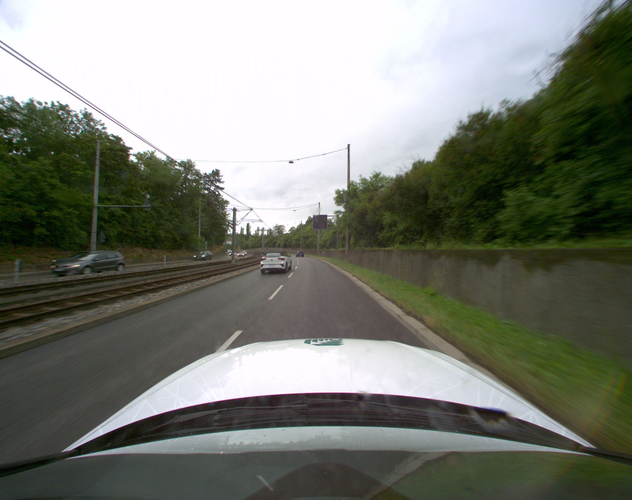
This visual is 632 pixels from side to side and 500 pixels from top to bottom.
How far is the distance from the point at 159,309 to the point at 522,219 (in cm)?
936

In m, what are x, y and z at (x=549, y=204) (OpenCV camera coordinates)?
(4.98, -0.94, 5.13)

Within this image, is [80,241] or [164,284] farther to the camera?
[80,241]

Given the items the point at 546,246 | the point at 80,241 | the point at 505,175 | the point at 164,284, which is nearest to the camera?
the point at 546,246

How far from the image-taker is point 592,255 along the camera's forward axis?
9.48 feet

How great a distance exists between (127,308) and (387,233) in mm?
12377

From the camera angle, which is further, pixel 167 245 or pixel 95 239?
pixel 167 245

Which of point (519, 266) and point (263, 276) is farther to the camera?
point (263, 276)

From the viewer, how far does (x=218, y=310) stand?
6.38 metres

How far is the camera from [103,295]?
28.8 ft

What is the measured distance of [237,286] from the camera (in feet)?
35.5

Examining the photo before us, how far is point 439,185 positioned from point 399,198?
155cm

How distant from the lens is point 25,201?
1942cm

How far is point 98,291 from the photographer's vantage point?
950cm

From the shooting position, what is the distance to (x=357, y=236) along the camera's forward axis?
84.0ft

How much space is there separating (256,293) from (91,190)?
28.7 metres

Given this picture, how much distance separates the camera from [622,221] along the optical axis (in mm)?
4320

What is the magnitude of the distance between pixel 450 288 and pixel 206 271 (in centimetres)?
1625

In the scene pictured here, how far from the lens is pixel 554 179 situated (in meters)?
5.37

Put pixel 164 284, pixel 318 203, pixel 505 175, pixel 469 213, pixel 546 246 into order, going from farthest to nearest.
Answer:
pixel 318 203, pixel 164 284, pixel 469 213, pixel 505 175, pixel 546 246

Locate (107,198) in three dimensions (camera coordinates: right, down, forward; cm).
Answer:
(-2302, -537, 2562)

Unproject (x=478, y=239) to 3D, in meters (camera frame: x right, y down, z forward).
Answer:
(5.26, -0.30, 7.85)

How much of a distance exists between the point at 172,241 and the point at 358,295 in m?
39.1
